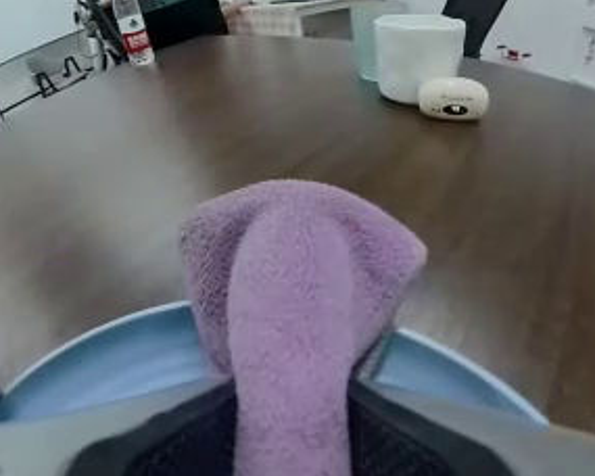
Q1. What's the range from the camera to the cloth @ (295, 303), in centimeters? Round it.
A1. 10

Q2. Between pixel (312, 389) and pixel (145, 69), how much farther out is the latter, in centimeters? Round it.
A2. 55

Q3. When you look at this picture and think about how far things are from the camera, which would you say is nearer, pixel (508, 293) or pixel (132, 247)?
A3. pixel (508, 293)

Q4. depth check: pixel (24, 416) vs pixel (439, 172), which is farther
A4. pixel (439, 172)

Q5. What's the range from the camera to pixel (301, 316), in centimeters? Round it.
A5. 10

